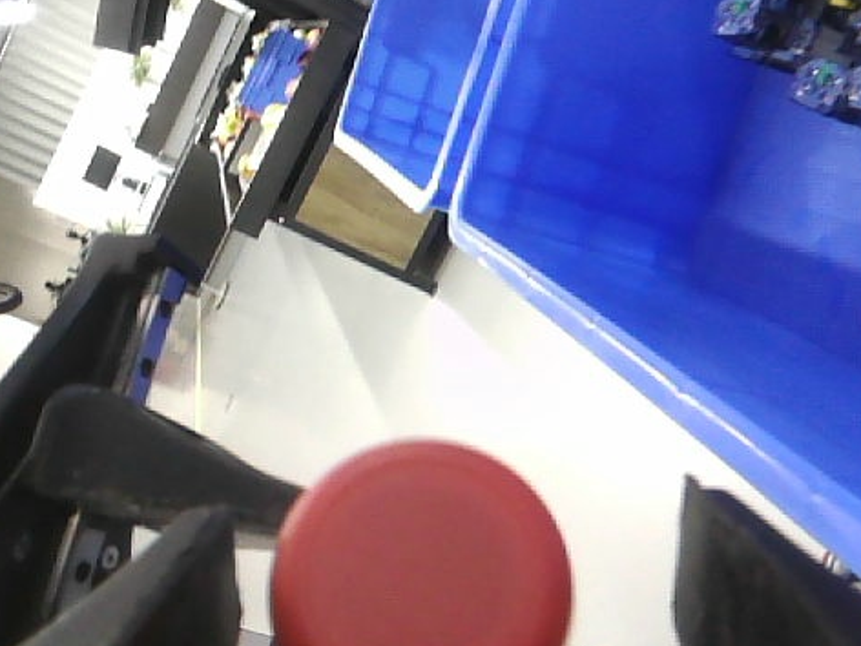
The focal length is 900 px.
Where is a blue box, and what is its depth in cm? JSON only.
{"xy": [805, 283], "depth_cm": 47.5}
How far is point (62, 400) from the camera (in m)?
0.18
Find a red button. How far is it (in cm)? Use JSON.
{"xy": [425, 586], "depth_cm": 10.8}
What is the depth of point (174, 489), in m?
0.17
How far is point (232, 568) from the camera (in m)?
0.11
